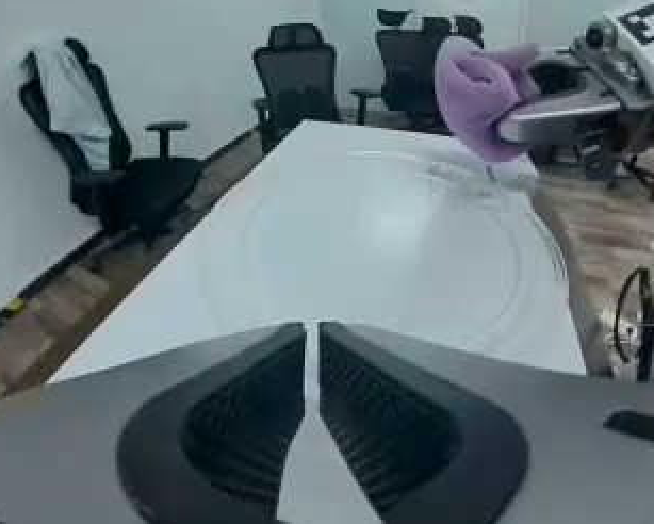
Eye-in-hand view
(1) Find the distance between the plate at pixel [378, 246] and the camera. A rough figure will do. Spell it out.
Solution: twenty-four centimetres
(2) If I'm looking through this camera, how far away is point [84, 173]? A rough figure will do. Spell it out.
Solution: one hundred seven centimetres
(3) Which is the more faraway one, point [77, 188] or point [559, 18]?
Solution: point [559, 18]
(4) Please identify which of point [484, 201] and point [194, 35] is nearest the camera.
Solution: point [484, 201]
